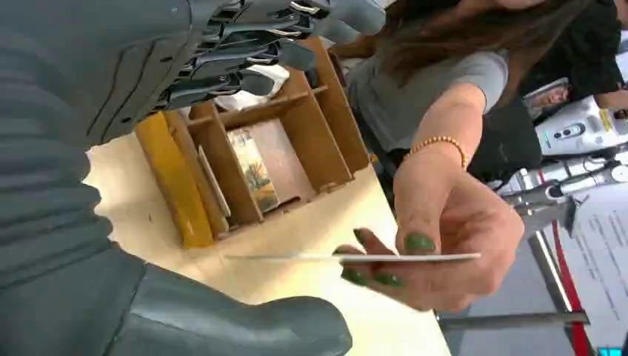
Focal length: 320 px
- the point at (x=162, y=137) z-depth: 11.6 inches
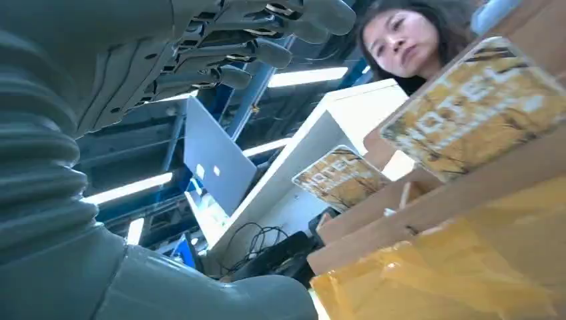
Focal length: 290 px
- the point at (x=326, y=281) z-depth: 7.8 inches
